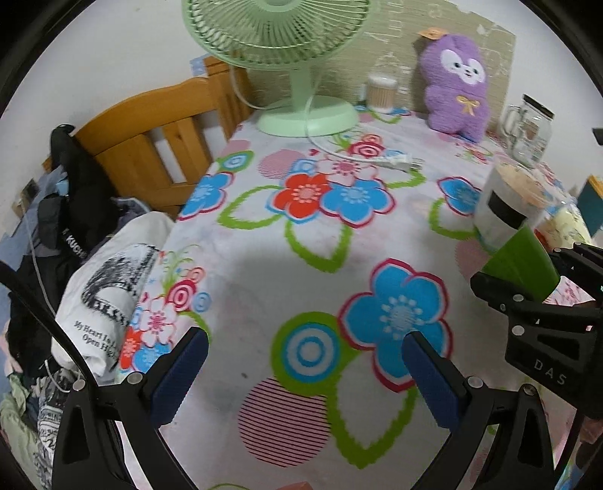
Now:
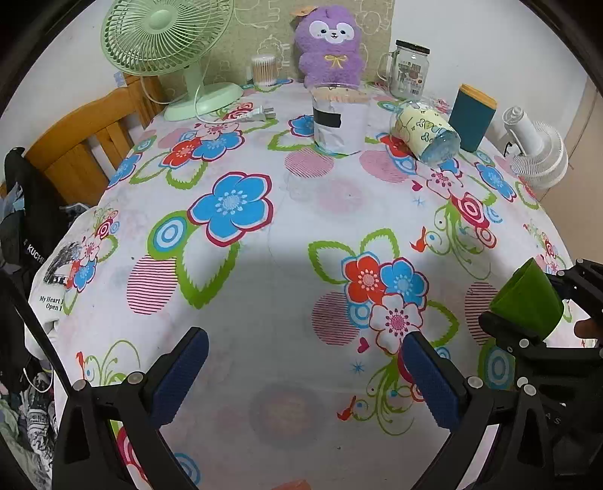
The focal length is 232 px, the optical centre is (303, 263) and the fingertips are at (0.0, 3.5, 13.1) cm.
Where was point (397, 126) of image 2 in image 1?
[547, 225]
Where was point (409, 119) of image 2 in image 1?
[563, 224]
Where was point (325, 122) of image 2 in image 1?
[505, 218]
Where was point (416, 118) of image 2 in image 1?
[569, 226]
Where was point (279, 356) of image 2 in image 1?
out of view
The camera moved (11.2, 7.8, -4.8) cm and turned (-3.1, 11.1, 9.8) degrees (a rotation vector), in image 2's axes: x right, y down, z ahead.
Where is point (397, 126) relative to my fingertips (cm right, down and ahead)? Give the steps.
Same point in image 1: (547, 225)
Lens distortion: too large to triangulate
Depth ~ 24.2 cm
Right of the camera ~ 11.9 cm
Down from the camera ~ -17.4 cm
From the fingertips = (right, down, depth) - fingertips = (11.9, -17.4, 24.2) - (0.0, 3.5, 13.1) = (11.9, -20.9, 11.1) cm
Between the fingers? no
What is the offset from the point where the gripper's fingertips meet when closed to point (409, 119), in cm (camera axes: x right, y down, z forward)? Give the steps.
Same point in image 1: (563, 224)
Lens distortion: large, but it mostly cancels out here
With the camera's turn undone = (563, 224) rotated by (3.1, -11.1, -9.8) degrees = (472, 185)
Parallax in y = 185 - 119 = 66 px
Pixels from centre = 185 - 263 = -78 px
Depth = (focal length * move down - pixels from centre * move ahead) / parallax = (232 * 7.8 - (-78) * (-4.8)) / 66 = (1809.6 - 374.4) / 66 = 1435.2 / 66 = 21.7 cm
Right of the camera ~ 12.6 cm
Down from the camera ~ -17.2 cm
From the fingertips = (right, down, depth) - fingertips = (12.6, -17.2, 21.7) - (0.0, 3.5, 13.1) = (12.6, -20.7, 8.6) cm
Between the fingers? no
